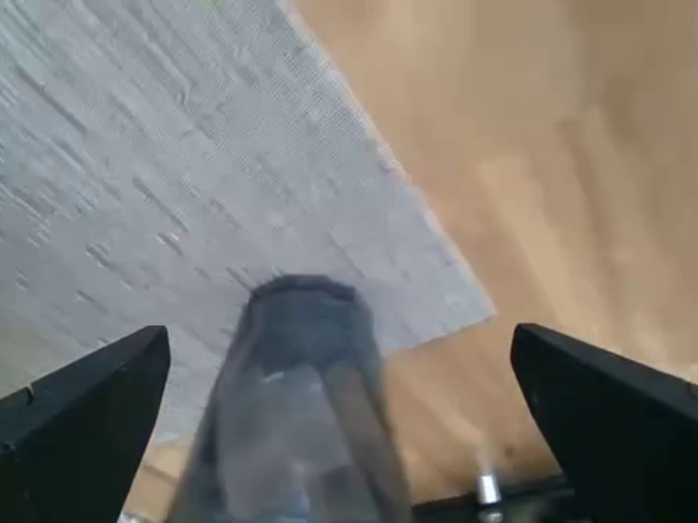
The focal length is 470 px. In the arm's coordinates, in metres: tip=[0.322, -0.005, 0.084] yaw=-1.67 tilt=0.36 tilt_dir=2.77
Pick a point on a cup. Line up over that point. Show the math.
Cup: at (298, 392)
Spot straight below the gripper: (354, 154)
Gap right in the image ~ -0.015 m
Gap up in the image ~ -0.062 m
Image right, in the arm's axes = (cos(yaw), sin(yaw)) = (cos(-1.67), sin(-1.67)) = (-0.099, -0.995)
Image up, in the arm's axes = (-sin(yaw), cos(yaw)) = (0.995, -0.099)
Move = gap right * image right + gap up * image up = -0.015 * (-0.099, -0.995) + (-0.062) * (0.995, -0.099) = (-0.060, 0.021) m
Target = tip + move = (0.322, -0.005) + (-0.060, 0.021) = (0.262, 0.016) m
Distance to move = sqrt((-0.060)**2 + 0.021**2) = 0.064 m
Lined up before the move (within 0.02 m)? 0.064 >= 0.02, so no
